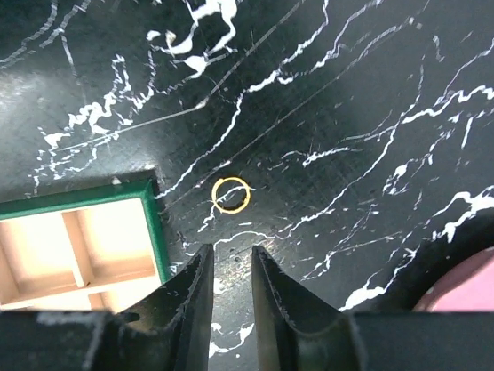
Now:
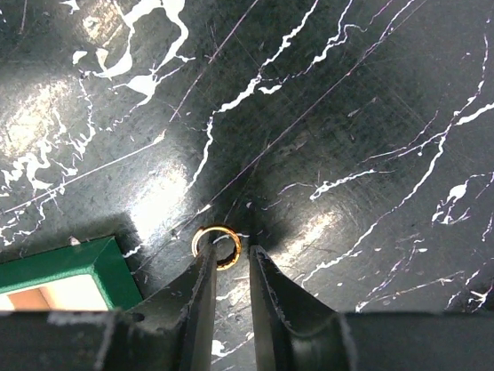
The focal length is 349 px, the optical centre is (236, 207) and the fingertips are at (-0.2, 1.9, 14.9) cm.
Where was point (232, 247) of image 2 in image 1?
[242, 197]
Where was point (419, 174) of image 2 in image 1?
[377, 155]
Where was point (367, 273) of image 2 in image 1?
[336, 228]
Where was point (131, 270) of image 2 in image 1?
[159, 211]
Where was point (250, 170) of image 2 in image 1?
[263, 137]
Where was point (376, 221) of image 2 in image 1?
[346, 187]
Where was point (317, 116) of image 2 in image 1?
[314, 104]
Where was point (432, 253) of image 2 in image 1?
[381, 215]
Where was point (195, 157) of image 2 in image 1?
[225, 122]
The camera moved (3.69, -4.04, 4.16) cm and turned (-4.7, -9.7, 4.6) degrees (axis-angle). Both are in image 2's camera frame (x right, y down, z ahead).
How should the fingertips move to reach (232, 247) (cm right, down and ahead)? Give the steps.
In image 1: (242, 197)
Lens distortion: small
Corrected for the turn = (242, 197) rotated by (4.7, 9.7, -4.6) degrees = (300, 165)
Parallax in y = 165 - 247 = -82 px
Pixels from centre = 165 - 207 = -42 px
Depth = (focal length · move down - pixels from centre · move ahead) / parallax = (349 · (-4.04) - (-42) · 4.16) / (-82) = (-1409.96 - (-174.72)) / (-82) = -1235.24 / (-82) = 15.1 cm
Right of the camera = (x - centre x) · depth / focal length = (232 - 236) · 15.1 / 349 = -0.2 cm
Down from the camera = (y - centre y) · depth / focal length = (247 - 207) · 15.1 / 349 = 1.7 cm
Offset = (right, down, depth) - fingertips = (-0.2, 1.7, 15.1) - (-0.2, 1.9, 14.9) = (0.0, -0.2, 0.2) cm
Between the fingers? yes
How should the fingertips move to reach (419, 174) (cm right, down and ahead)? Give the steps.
In image 1: (377, 155)
Lens distortion: small
Corrected for the turn = (377, 155) rotated by (4.7, 9.7, -4.6) degrees = (448, 104)
Parallax in y = 104 - 174 = -70 px
Pixels from centre = 104 - 207 = -103 px
Depth = (focal length · move down - pixels from centre · move ahead) / parallax = (349 · (-4.04) - (-103) · 4.16) / (-70) = (-1409.96 - (-428.48)) / (-70) = -981.48 / (-70) = 14.0 cm
Right of the camera = (x - centre x) · depth / focal length = (419 - 236) · 14.0 / 349 = 7.3 cm
Down from the camera = (y - centre y) · depth / focal length = (174 - 207) · 14.0 / 349 = -1.3 cm
Offset = (right, down, depth) - fingertips = (7.3, -1.3, 14.0) - (-0.2, 1.9, 14.9) = (7.5, -3.2, -0.9) cm
Between the fingers? no
